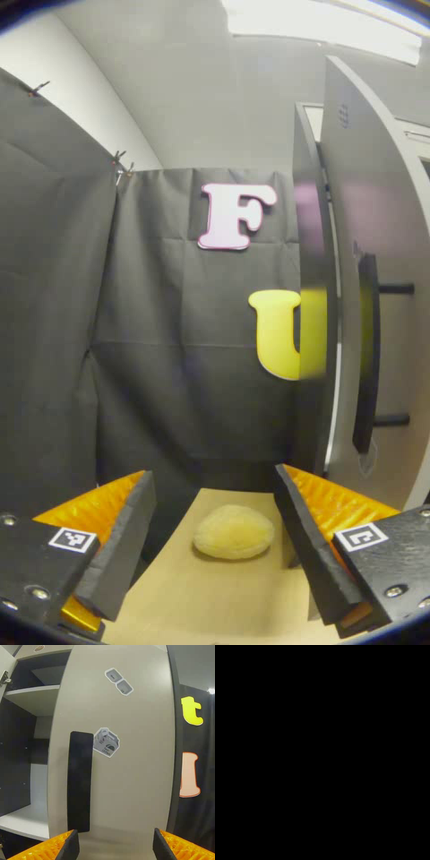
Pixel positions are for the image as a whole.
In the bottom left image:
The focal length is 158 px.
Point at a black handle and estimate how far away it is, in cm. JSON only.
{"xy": [79, 781], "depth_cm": 29.7}
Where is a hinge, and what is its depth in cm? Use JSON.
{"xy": [3, 678], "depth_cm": 33.7}
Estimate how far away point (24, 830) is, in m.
0.377
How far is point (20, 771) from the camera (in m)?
0.574
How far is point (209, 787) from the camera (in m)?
0.968
